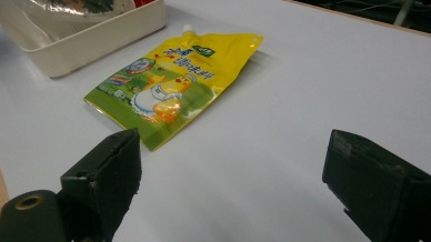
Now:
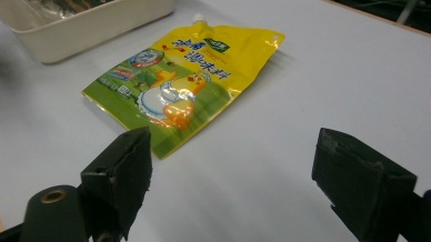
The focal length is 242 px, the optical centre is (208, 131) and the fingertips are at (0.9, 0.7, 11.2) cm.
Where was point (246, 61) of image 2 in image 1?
[229, 63]
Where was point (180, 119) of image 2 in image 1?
[168, 115]
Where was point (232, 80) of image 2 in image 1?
[216, 79]
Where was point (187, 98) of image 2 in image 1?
[174, 97]
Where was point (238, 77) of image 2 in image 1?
[221, 76]
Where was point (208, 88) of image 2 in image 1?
[193, 87]
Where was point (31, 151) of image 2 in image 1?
[39, 151]
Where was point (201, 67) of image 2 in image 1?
[188, 70]
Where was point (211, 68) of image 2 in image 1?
[197, 70]
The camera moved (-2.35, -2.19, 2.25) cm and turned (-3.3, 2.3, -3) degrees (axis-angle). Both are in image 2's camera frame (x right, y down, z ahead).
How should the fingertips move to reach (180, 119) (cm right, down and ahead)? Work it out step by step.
Match in image 1: (168, 115)
Lens distortion: small
Corrected for the turn = (168, 115) rotated by (3.3, -2.3, 3) degrees = (159, 98)
Shift in x = 159 - 180 = -21 px
Pixels from centre = 159 - 208 = -49 px
Depth = (focal length * move right - pixels from centre * move ahead) / shift = (242 * (-2.35) - (-49) * 2.25) / (-21) = (-568.7 - (-110.25)) / (-21) = -458.45 / (-21) = 21.8 cm
Right of the camera = (x - centre x) * depth / focal length = (180 - 208) * 21.8 / 242 = -2.5 cm
Down from the camera = (y - centre y) * depth / focal length = (119 - 131) * 21.8 / 242 = -1.1 cm
Offset = (right, down, depth) - fingertips = (-2.5, -1.1, 21.8) - (0.9, 0.7, 11.2) = (-3.4, -1.8, 10.6) cm
Between the fingers? no
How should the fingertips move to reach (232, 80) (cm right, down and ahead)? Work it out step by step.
Match in image 1: (216, 79)
Lens distortion: small
Corrected for the turn = (216, 79) rotated by (3.3, -2.3, 3) degrees = (209, 65)
Shift in x = 209 - 232 = -23 px
Pixels from centre = 209 - 208 = 1 px
Depth = (focal length * move right - pixels from centre * move ahead) / shift = (242 * (-2.35) - 1 * 2.25) / (-23) = (-568.7 - 2.25) / (-23) = -570.95 / (-23) = 24.8 cm
Right of the camera = (x - centre x) * depth / focal length = (232 - 208) * 24.8 / 242 = 2.5 cm
Down from the camera = (y - centre y) * depth / focal length = (80 - 131) * 24.8 / 242 = -5.2 cm
Offset = (right, down, depth) - fingertips = (2.5, -5.2, 24.8) - (0.9, 0.7, 11.2) = (1.6, -5.9, 13.6) cm
Between the fingers? no
